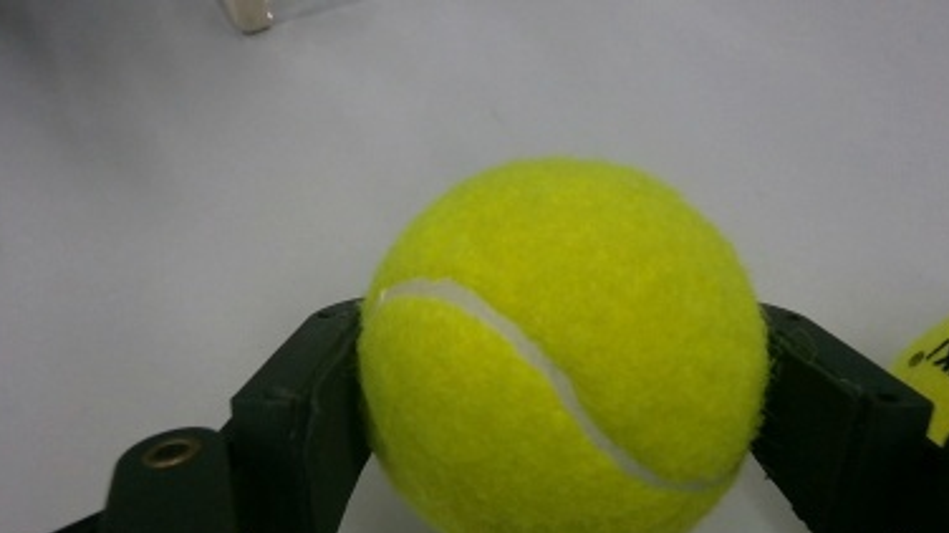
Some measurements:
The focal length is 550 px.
the tennis ball at pixel (564, 347) width across: 55 millimeters.
the tennis ball at pixel (564, 347) range from camera: 64 millimeters.
